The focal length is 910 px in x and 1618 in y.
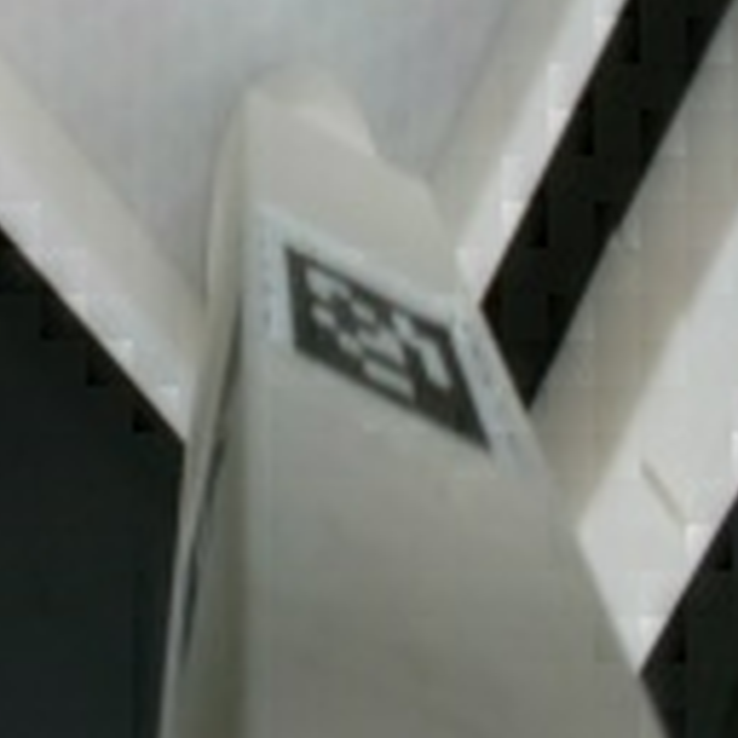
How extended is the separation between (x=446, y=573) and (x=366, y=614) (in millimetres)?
10

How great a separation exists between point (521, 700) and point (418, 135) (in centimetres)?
12.3

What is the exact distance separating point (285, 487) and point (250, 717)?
19 mm

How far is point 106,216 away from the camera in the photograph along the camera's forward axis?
16.6 cm

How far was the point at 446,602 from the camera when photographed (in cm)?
6.9

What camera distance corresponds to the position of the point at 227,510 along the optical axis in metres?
0.07

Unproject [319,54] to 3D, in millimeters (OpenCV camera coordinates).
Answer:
(-9, -34, 176)

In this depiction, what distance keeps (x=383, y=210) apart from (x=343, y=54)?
0.165 ft

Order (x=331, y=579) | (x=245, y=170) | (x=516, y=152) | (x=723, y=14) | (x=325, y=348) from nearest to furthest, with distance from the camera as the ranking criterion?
(x=331, y=579), (x=325, y=348), (x=245, y=170), (x=516, y=152), (x=723, y=14)

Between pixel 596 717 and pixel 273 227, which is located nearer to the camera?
pixel 596 717

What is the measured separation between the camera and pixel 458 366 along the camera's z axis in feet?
0.34

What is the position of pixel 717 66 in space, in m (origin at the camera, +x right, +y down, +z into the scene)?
(0.068, -0.033, 0.184)

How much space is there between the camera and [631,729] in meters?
0.07

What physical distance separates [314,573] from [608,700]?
0.075ft

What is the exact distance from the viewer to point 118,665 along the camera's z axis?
0.20 m

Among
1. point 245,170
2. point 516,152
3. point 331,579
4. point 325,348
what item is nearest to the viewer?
point 331,579

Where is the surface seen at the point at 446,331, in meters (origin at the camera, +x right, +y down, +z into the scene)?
(0.009, -0.003, 0.109)

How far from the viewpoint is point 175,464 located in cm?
18.9

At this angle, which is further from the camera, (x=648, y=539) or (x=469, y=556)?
(x=648, y=539)

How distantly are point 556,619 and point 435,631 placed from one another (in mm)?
13

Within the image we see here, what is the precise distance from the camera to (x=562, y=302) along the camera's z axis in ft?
0.64

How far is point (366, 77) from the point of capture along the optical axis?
0.18m
